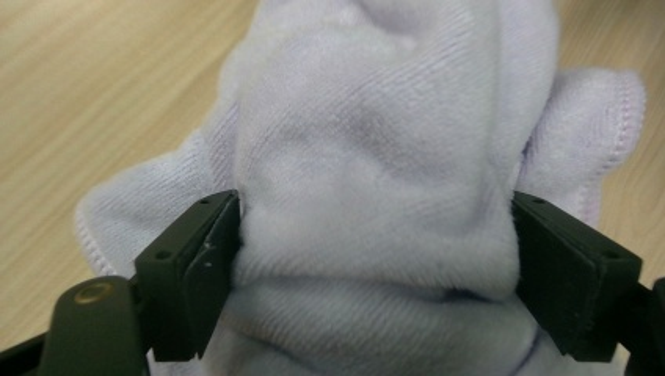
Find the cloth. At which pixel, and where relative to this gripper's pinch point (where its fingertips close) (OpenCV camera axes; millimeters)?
(377, 157), offset (1, -15, -30)

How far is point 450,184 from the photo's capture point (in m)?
0.080

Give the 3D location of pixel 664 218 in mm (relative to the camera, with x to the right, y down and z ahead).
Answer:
(175, 16, 178)

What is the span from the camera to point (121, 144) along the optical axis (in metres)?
0.149

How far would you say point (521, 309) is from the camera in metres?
0.086

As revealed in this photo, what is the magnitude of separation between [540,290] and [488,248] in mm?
15

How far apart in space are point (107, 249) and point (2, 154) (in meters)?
0.091

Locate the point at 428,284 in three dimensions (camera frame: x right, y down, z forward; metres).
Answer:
(0.022, 0.022, 0.078)

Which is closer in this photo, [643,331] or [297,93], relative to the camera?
[643,331]

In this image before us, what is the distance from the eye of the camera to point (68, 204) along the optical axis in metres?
0.142

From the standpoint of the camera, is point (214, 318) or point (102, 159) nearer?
point (214, 318)

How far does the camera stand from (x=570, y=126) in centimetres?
10.5

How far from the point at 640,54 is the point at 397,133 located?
216 millimetres

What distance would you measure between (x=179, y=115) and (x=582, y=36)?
0.745ft

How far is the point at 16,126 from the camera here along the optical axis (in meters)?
0.145

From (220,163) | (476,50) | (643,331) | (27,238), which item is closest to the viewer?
(643,331)

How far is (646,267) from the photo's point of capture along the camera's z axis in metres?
0.171

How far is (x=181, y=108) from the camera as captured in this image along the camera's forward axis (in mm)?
156
